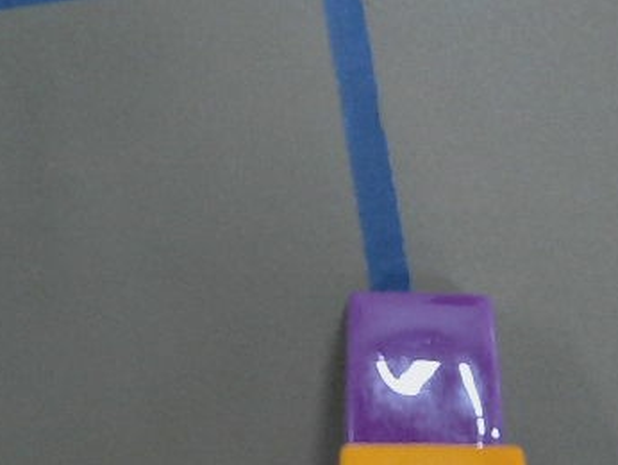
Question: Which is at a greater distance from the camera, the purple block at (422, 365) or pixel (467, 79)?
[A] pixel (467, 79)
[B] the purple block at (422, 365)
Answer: [A] pixel (467, 79)

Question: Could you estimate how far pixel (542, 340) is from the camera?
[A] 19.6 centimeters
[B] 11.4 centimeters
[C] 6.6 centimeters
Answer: [A] 19.6 centimeters

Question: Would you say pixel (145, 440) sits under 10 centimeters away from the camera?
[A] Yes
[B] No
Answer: [B] No

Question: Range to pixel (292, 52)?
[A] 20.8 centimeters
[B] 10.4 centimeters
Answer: [A] 20.8 centimeters

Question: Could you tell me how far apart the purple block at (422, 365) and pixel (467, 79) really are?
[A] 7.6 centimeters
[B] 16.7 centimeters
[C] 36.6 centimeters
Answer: [A] 7.6 centimeters

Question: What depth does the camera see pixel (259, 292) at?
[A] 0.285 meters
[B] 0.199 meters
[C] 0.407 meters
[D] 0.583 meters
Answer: [B] 0.199 meters

